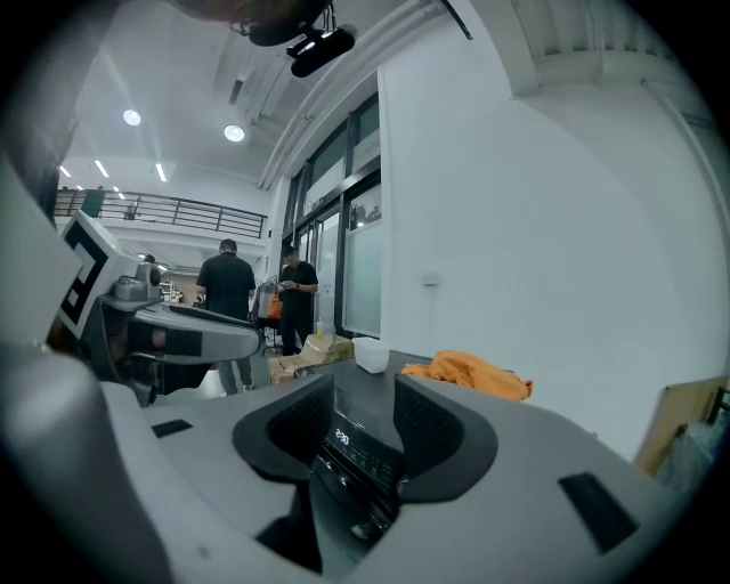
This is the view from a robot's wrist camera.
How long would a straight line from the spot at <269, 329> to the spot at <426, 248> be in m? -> 3.7
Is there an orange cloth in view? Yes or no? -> yes
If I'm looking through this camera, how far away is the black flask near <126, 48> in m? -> not in frame
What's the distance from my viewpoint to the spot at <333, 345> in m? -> 1.6
